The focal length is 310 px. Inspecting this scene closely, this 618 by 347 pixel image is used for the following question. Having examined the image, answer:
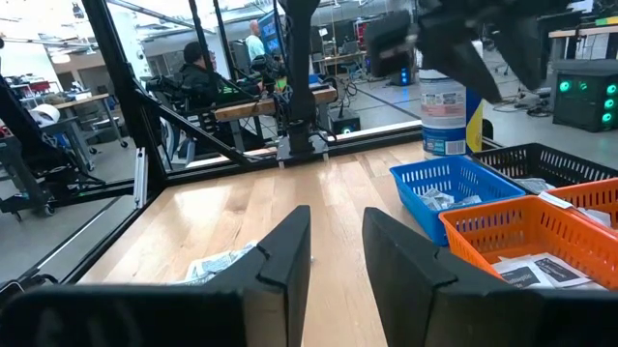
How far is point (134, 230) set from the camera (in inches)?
22.38

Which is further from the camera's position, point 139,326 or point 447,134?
point 447,134

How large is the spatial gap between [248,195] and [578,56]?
135.73 inches

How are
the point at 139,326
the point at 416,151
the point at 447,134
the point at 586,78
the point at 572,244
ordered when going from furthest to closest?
1. the point at 586,78
2. the point at 416,151
3. the point at 447,134
4. the point at 572,244
5. the point at 139,326

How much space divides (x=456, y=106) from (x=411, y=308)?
1.803 feet

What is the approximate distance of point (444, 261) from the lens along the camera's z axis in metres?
0.067

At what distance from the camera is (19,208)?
7.575ft

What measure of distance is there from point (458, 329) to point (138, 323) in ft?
0.155

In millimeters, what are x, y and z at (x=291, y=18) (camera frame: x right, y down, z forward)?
(-32, -282, 571)

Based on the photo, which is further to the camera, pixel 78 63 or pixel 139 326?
pixel 78 63

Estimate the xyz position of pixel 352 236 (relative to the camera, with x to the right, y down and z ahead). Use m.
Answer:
(0.062, 0.090, 0.447)

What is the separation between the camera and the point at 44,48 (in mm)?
3676

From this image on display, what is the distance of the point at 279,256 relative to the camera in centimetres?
6.9

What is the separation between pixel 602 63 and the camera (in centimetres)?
251.7

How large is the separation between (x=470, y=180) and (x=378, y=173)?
0.645 feet

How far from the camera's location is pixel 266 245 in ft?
0.244

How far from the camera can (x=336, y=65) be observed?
3.910 m

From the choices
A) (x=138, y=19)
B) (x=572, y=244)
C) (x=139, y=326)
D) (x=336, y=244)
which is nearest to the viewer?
(x=139, y=326)

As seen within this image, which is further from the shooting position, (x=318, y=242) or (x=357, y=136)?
(x=357, y=136)

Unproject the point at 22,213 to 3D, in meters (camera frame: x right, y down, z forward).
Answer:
(-2.453, 0.340, 2.654)

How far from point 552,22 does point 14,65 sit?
560.2 centimetres

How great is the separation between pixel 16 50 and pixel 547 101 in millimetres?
5734

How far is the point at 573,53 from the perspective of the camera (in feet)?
9.045
